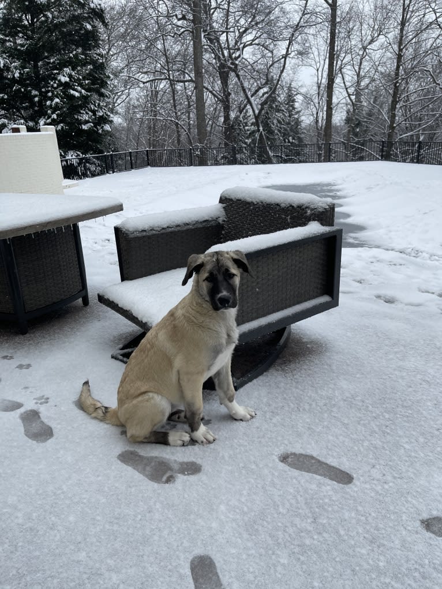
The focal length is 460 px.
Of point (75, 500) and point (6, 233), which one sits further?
point (6, 233)

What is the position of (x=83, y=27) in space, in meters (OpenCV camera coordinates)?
(-6.18, -12.06, 20.69)

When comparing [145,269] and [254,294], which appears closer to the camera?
[254,294]

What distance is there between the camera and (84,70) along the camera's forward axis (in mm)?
21297

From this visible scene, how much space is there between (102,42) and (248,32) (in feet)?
29.3

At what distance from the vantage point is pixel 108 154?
19703mm

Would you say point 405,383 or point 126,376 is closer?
point 126,376

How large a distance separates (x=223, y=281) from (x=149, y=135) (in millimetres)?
37040

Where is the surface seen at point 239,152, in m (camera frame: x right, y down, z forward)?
(0.90, -7.04, 22.73)

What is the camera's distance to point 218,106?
33500 mm

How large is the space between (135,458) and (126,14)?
1124 inches

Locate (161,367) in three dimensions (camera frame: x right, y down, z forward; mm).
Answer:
(-315, 388, 2445)

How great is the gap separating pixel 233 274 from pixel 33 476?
147 centimetres

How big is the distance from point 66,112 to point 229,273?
2085 cm

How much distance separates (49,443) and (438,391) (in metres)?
2.49

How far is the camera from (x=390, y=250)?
631cm

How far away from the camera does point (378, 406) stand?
2934 millimetres

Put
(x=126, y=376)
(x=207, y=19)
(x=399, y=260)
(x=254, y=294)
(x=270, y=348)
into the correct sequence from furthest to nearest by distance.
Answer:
(x=207, y=19) > (x=399, y=260) > (x=270, y=348) > (x=254, y=294) > (x=126, y=376)

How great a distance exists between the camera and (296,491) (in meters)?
2.22

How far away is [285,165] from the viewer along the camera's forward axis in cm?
1703

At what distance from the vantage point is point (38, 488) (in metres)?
2.28

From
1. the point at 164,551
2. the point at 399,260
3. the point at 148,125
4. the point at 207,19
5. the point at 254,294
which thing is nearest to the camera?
the point at 164,551

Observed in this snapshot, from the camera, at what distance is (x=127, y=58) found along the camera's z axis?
81.8 ft
